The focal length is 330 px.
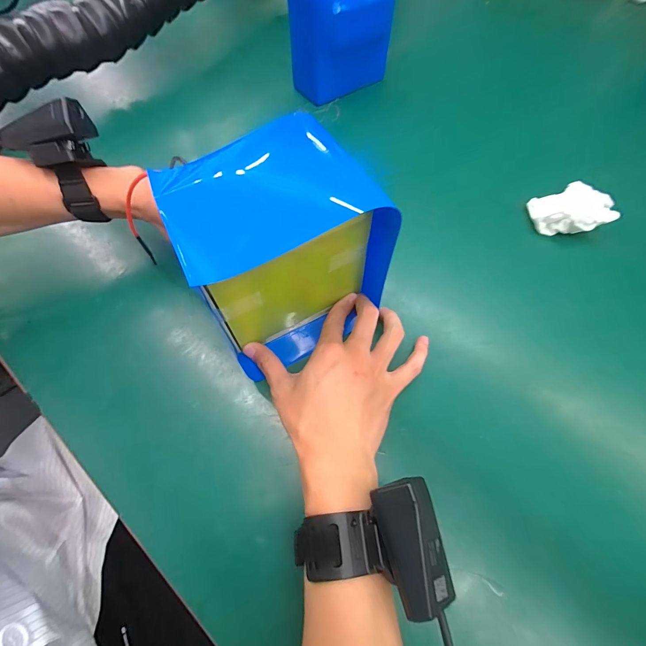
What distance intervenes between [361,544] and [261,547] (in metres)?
0.086

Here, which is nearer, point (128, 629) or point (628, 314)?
point (128, 629)

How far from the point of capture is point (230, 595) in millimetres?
238

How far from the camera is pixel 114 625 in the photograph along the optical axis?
33.1 centimetres

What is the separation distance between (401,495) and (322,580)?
2.82 inches

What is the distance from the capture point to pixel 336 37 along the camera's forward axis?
446mm

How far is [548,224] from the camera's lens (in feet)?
1.295

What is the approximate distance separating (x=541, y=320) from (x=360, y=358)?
68.5 cm

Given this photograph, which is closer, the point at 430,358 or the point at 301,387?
the point at 301,387

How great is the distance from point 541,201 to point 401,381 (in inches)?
11.78

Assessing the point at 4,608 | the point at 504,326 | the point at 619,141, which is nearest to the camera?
the point at 4,608

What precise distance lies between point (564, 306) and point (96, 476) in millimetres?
881

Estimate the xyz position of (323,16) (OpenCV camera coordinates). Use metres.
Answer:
(0.000, -0.388, 0.422)

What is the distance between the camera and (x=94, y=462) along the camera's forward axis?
0.281m

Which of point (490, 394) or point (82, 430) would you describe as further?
point (490, 394)

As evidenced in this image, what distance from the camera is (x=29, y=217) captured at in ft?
0.998

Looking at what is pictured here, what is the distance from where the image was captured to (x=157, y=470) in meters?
0.285

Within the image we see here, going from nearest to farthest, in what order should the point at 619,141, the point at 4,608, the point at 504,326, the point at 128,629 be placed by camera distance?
the point at 4,608 < the point at 128,629 < the point at 619,141 < the point at 504,326

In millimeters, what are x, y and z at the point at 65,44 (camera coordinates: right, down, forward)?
(-363, -392, 468)

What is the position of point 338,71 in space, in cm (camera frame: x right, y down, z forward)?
(2.3, -37.2, 49.2)

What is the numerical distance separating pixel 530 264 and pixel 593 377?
0.901 ft

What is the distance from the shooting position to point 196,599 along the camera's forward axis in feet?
0.791

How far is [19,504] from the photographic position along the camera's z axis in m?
0.375
